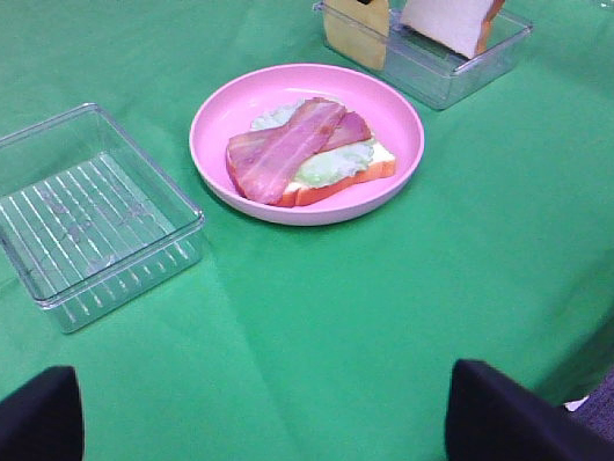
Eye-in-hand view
The forward offset of the reddish bacon strip located at <262, 159> from the gripper's fingertips along the approach axis is 0.393 m.
The side-to-side move that centers the gripper on the reddish bacon strip located at <262, 159> is 0.006 m to the right.
